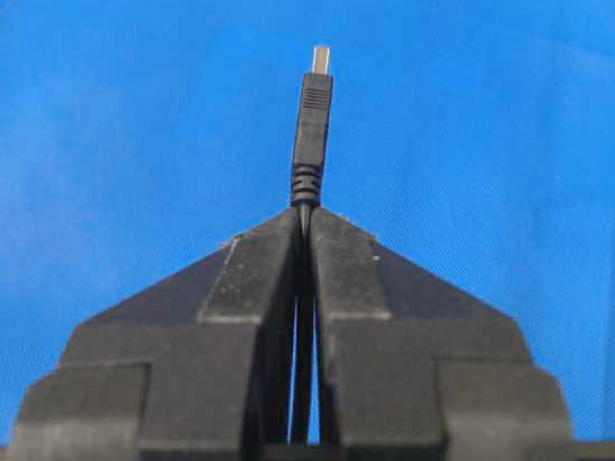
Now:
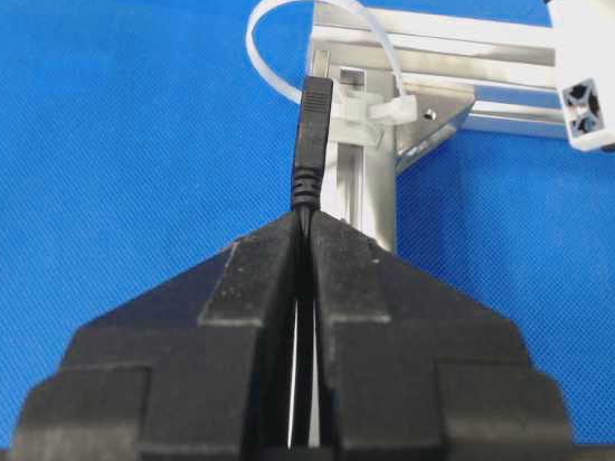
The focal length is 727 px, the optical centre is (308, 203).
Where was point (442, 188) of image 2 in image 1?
out of view
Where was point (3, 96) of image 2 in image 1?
[405, 86]
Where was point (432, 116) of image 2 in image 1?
out of view
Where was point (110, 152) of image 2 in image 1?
[489, 141]
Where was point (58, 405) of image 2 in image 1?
on the gripper
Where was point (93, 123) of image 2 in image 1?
[475, 116]
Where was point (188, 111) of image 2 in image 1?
[551, 118]
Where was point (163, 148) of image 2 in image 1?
[532, 144]
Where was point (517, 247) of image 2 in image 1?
out of view
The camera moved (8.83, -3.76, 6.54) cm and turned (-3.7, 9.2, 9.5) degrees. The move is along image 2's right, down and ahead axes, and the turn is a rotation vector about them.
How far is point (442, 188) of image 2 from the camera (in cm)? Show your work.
Same point in image 1: out of view, so can't triangulate
Depth ≈ 25.3 cm
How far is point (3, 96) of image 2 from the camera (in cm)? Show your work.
Same point in image 1: (405, 86)
Lens distortion: small
Corrected for the turn = (405, 86) rotated by (3.7, -9.2, -9.5) degrees = (264, 33)
Parallax in x = 264 − 3 = 261 px
Pixels from centre = 264 − 308 = -44 px
Depth = (focal length × move right − pixels from centre × move ahead) / parallax = (727 × 8.83 − (-44) × 6.54) / 261 = (6419.41 − (-287.76)) / 261 = 6707.17 / 261 = 25.7 cm
